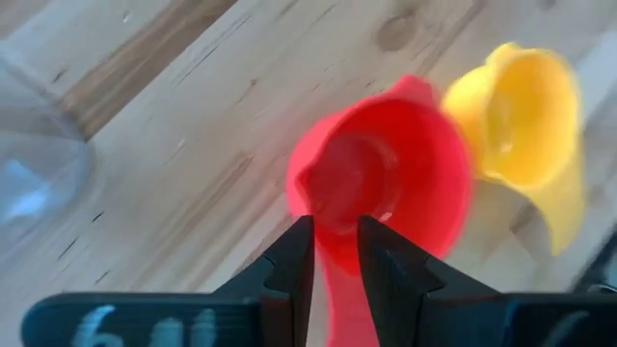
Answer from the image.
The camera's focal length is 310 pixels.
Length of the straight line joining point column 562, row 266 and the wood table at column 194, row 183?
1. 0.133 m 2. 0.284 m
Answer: 2.
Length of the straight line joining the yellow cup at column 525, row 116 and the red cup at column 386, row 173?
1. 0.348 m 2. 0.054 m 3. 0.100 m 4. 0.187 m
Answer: 3.
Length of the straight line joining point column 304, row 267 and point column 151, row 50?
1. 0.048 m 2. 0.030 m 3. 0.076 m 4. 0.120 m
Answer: 4.
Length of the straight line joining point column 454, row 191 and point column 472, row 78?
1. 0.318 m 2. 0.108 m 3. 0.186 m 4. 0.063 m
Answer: 4.
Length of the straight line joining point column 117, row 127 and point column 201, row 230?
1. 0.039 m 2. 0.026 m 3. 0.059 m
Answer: 3.
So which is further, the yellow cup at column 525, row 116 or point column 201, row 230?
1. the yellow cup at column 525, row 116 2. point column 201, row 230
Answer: 1.
